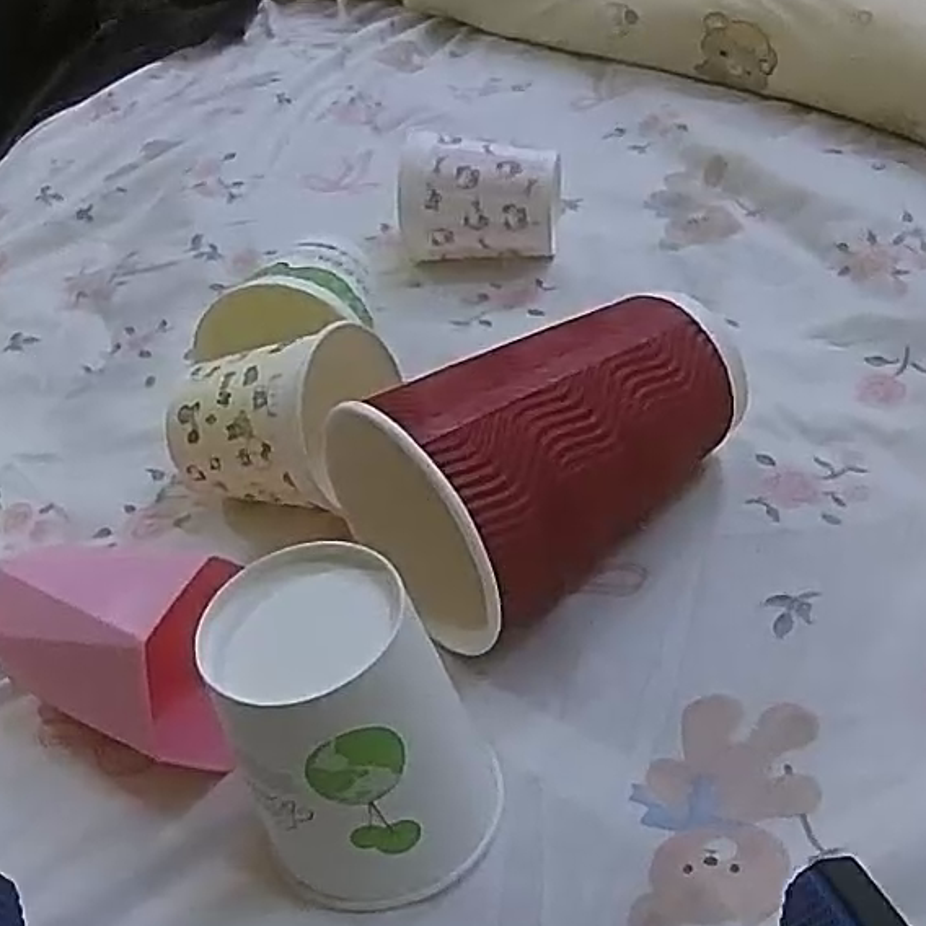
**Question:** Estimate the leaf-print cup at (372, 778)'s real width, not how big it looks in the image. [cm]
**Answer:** 5.6

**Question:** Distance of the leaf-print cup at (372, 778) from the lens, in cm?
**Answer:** 23.8

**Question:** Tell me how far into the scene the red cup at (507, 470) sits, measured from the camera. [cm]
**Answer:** 27.8

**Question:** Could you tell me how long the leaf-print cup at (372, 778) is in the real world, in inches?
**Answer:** 3.9

